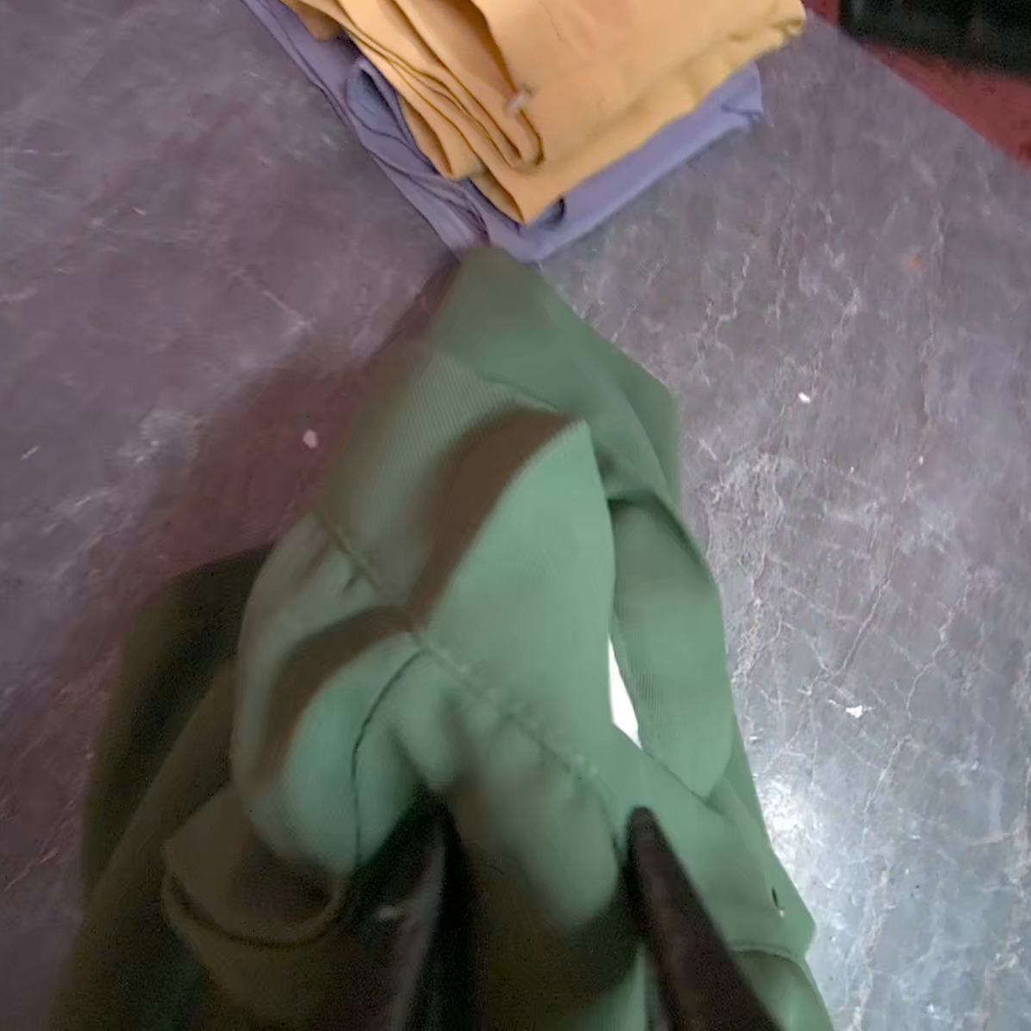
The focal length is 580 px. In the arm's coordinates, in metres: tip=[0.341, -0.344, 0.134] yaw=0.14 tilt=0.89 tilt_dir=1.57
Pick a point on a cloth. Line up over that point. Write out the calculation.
Cloth: at (449, 202)
Spot straight below the gripper: (538, 839)
Error right in the image ≈ -0.026 m
Error up in the image ≈ 0.252 m
Image right, in the arm's axes = (cos(yaw), sin(yaw)) = (cos(0.14), sin(0.14)) = (0.990, 0.140)
Image up, in the arm's axes = (-sin(yaw), cos(yaw)) = (-0.140, 0.990)
Move = error right * image right + error up * image up = -0.026 * (0.990, 0.140) + 0.252 * (-0.140, 0.990) = (-0.061, 0.246) m
New position = tip + move = (0.341, -0.344) + (-0.061, 0.246) = (0.280, -0.098) m
Distance to move = sqrt((-0.061)^2 + 0.246^2) = 0.253 m
Lined up to begin with (within 0.02 m)? 0.253 >= 0.02, so no
